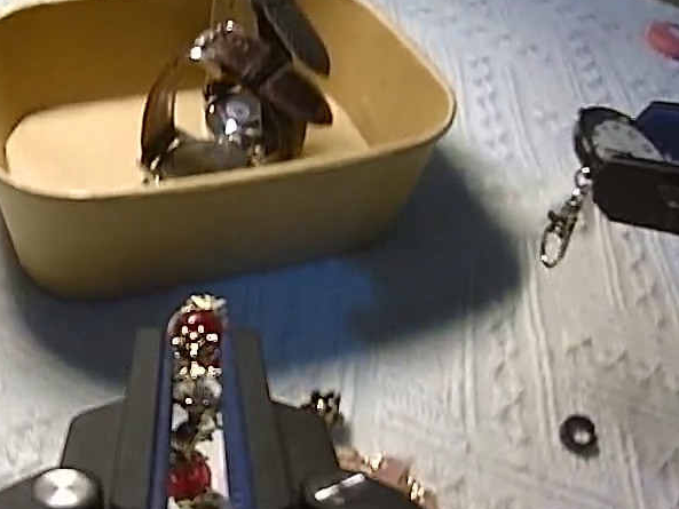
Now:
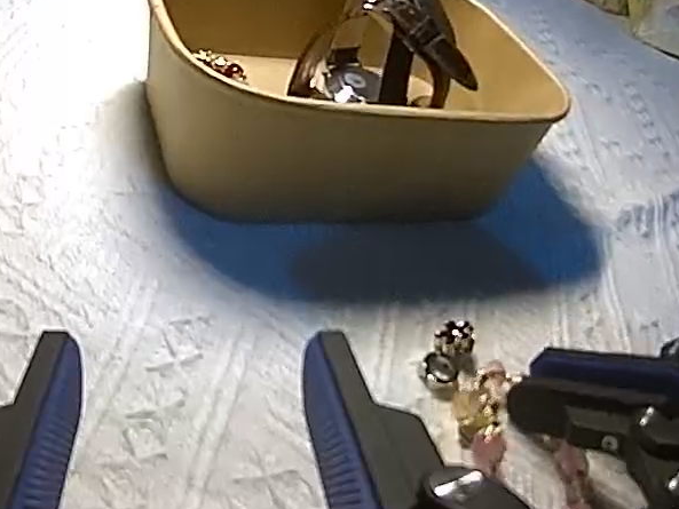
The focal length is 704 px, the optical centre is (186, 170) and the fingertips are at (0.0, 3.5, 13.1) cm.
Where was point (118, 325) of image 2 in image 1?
out of view
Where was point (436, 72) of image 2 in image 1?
[281, 115]
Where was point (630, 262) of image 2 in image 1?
[561, 267]
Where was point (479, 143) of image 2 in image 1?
[340, 185]
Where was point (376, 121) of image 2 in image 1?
[203, 194]
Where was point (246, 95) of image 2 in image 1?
[45, 199]
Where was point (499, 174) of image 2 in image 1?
[385, 202]
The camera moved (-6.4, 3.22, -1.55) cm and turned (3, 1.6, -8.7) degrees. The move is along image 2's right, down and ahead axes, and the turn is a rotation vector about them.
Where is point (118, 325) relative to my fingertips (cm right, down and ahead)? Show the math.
Match in image 1: out of view, so can't triangulate
Depth ≈ 19.9 cm
Right of the camera = (x - centre x) · depth / focal length = (118 - 186) · 19.9 / 704 = -1.9 cm
Down from the camera = (y - centre y) · depth / focal length = (325 - 170) · 19.9 / 704 = 4.4 cm
From the fingertips = (right, down, depth) - fingertips = (-1.9, 4.4, 19.9) - (0.0, 3.5, 13.1) = (-1.9, 0.9, 6.8) cm
Between the fingers? no
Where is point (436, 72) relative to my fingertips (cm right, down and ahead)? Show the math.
Match in image 1: (281, 115)
Lens distortion: too large to triangulate
Depth ≈ 23.7 cm
Right of the camera ≈ 8.9 cm
Down from the camera ≈ -3.5 cm
From the fingertips = (right, down, depth) - fingertips = (8.9, -3.5, 23.7) - (0.0, 3.5, 13.1) = (8.9, -7.0, 10.6) cm
Between the fingers? no
